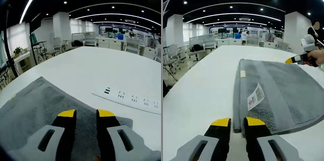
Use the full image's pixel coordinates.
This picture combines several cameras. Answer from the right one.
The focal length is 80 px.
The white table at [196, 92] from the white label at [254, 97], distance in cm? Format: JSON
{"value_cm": 14.0}
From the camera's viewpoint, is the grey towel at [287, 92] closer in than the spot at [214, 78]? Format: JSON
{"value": true}
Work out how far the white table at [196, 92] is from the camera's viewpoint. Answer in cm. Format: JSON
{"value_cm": 16.5}
